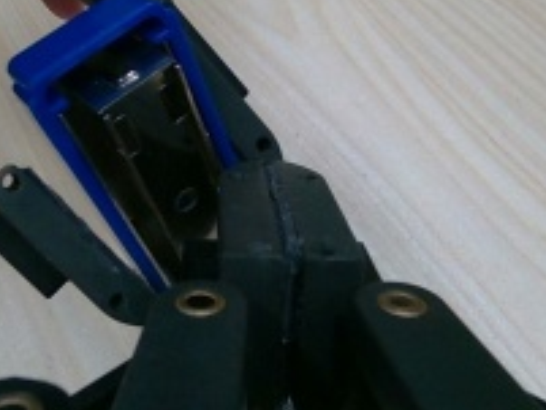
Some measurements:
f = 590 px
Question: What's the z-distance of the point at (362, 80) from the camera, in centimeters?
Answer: 23.4

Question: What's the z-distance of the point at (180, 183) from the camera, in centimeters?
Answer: 10.4

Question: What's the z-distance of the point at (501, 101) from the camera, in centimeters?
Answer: 23.1

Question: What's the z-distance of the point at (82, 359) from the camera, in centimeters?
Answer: 18.4

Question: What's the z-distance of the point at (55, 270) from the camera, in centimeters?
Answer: 9.9

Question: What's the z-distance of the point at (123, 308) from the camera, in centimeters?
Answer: 10.4

